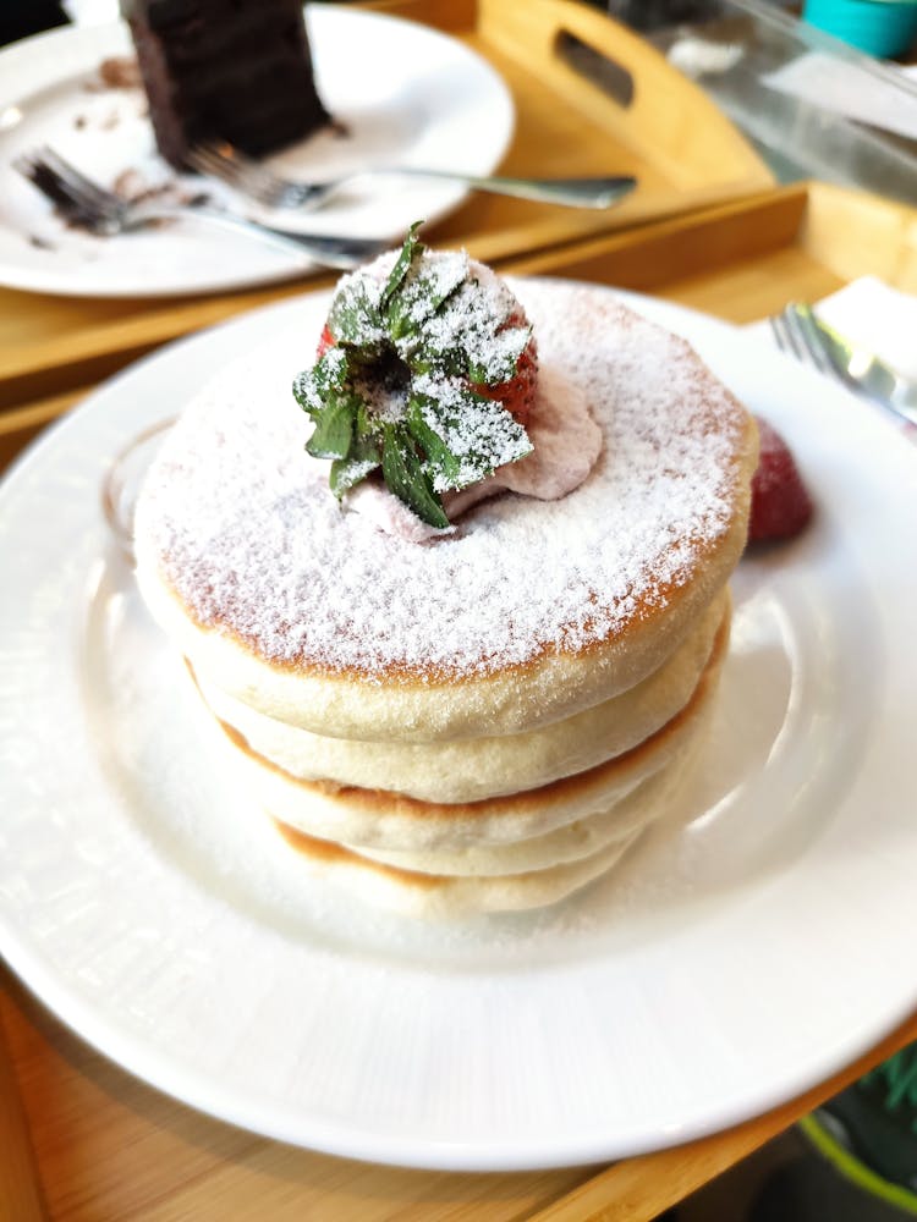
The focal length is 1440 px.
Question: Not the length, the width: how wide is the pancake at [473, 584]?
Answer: about 11.7cm

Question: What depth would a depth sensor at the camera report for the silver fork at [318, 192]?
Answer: about 45.8cm

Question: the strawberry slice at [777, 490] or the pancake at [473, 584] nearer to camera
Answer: the pancake

